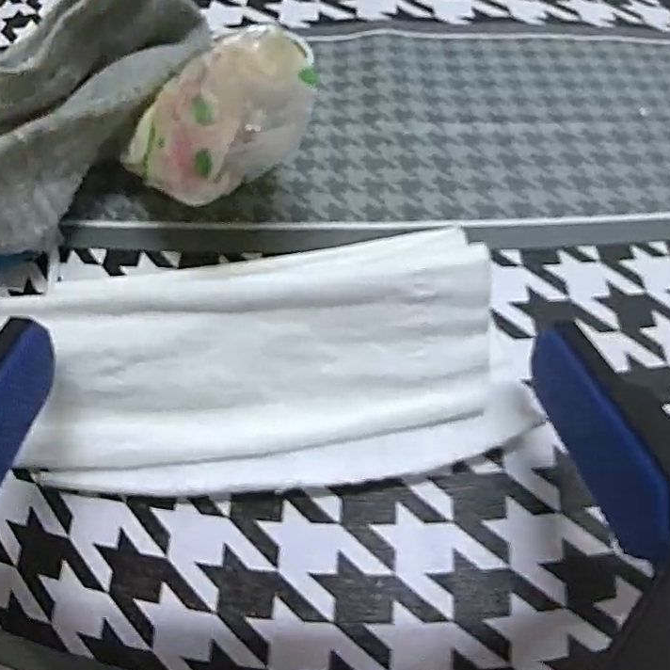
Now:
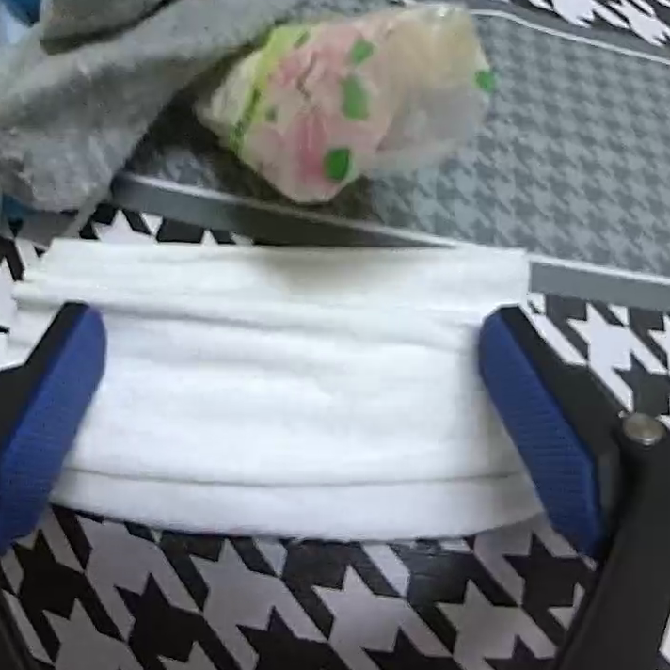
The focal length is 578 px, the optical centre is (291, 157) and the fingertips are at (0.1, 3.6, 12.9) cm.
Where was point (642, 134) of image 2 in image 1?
[523, 102]
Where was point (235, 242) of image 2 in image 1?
[167, 258]
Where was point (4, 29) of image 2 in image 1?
out of view
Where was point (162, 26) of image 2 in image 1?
[82, 96]
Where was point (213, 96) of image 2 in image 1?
[129, 144]
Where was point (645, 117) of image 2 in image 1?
[526, 87]
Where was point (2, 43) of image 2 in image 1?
out of view
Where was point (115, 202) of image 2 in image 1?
[68, 244]
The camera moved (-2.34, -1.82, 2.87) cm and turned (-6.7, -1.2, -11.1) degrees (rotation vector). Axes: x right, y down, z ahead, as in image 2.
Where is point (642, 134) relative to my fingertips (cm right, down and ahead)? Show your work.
Same point in image 1: (523, 102)
Lens distortion: too large to triangulate
Depth by eye ≈ 16.8 cm
Right of the camera ≈ 11.8 cm
Down from the camera ≈ -0.8 cm
Offset = (right, down, depth) - fingertips = (11.8, -0.8, 16.8) - (0.1, 3.6, 12.9) = (11.7, -4.4, 3.9) cm
If I closed now, would that point be between the fingertips? no
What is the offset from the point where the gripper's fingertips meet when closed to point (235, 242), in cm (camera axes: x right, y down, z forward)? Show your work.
Same point in image 1: (167, 258)
Lens distortion: small
Without the rotation = (167, 258) rotated by (6.7, 1.2, 11.1) degrees = (170, 165)
Disparity in y = 165 - 242 = -77 px
Pixels from centre = 165 - 157 = 8 px
Depth = (focal length · move down - pixels from centre · move ahead) / disparity = (578 · (-1.82) - 8 · 2.87) / (-77) = (-1051.96 - 22.96) / (-77) = -1074.92 / (-77) = 14.0 cm
Right of the camera = (x - centre x) · depth / focal length = (235 - 291) · 14.0 / 578 = -1.4 cm
Down from the camera = (y - centre y) · depth / focal length = (242 - 157) · 14.0 / 578 = 2.1 cm
Offset = (right, down, depth) - fingertips = (-1.4, 2.1, 14.0) - (0.1, 3.6, 12.9) = (-1.5, -1.5, 1.1) cm
If I closed now, would that point be between the fingertips? maybe
